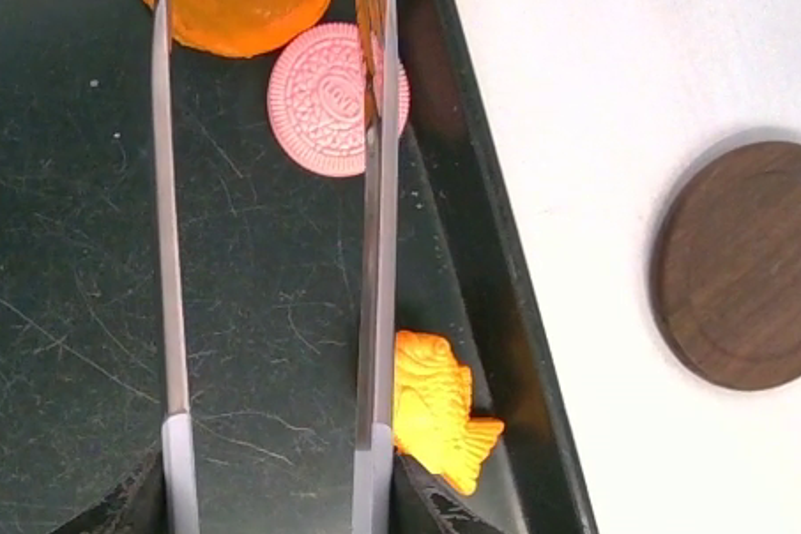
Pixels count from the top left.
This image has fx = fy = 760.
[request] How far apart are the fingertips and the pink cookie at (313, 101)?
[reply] about 5.1 in
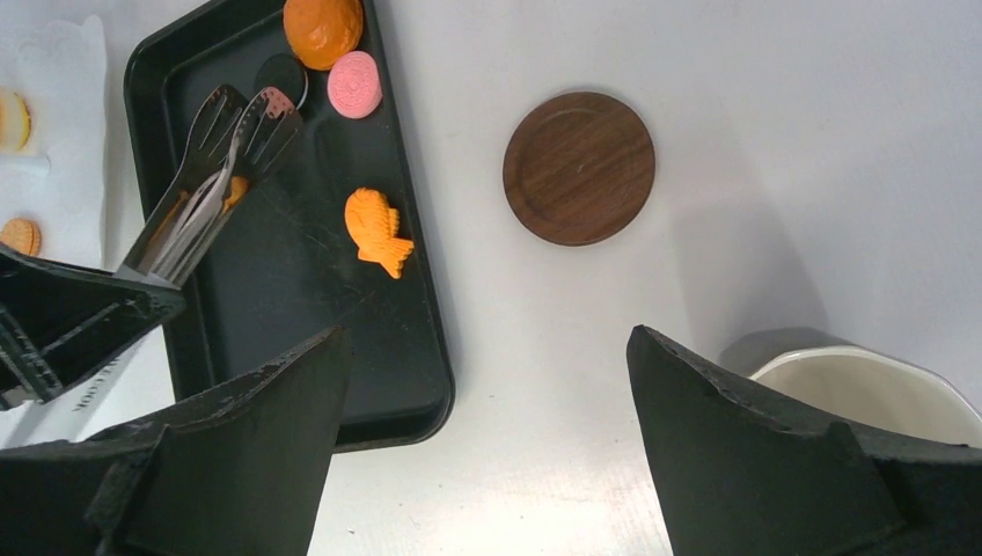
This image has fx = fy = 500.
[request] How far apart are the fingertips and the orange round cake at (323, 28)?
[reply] about 11.1 in
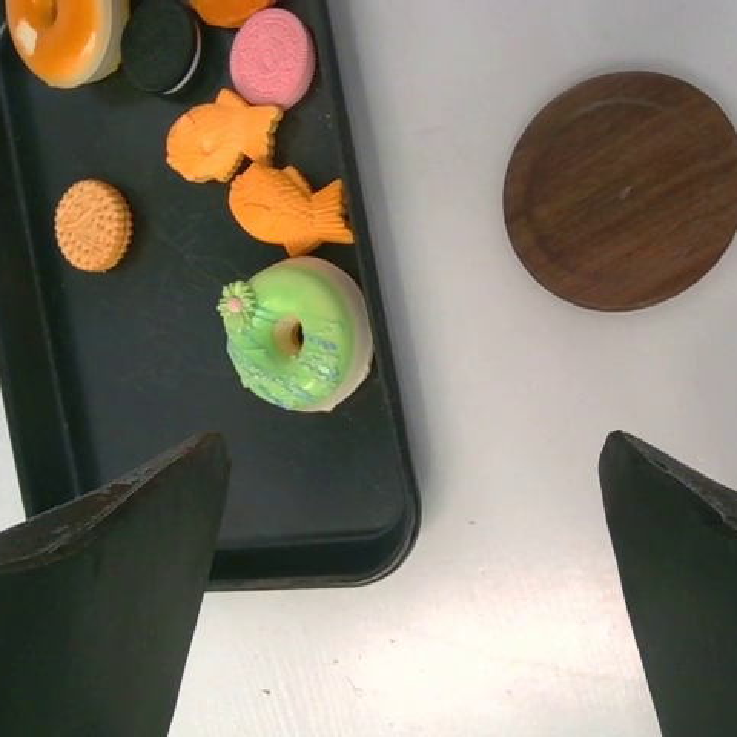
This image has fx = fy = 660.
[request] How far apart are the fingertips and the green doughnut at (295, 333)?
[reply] about 6.2 in
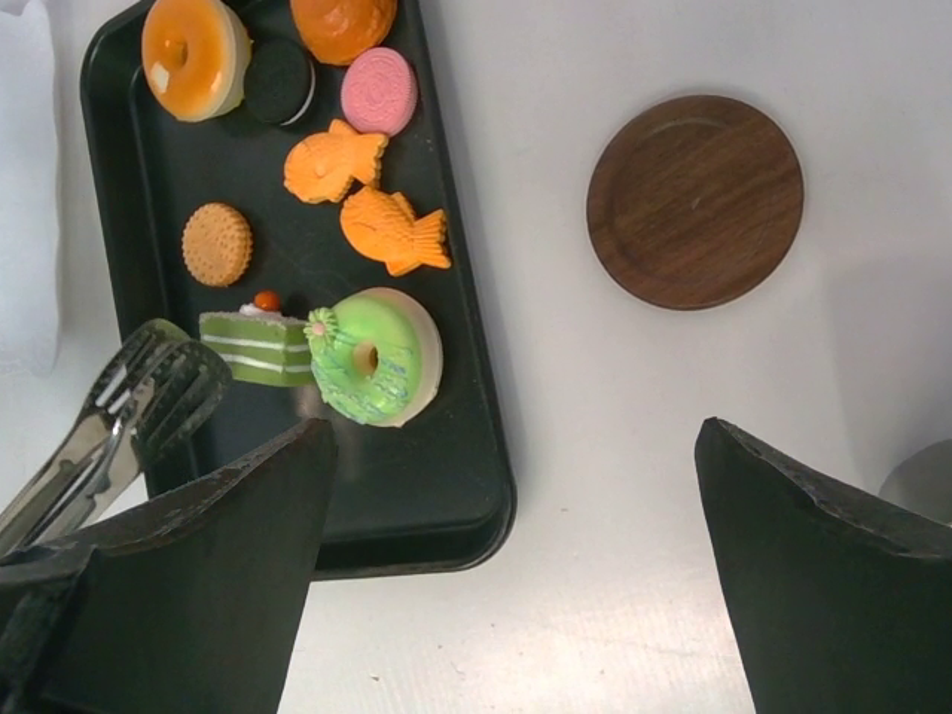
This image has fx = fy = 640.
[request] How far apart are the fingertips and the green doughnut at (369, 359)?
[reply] about 7.1 in
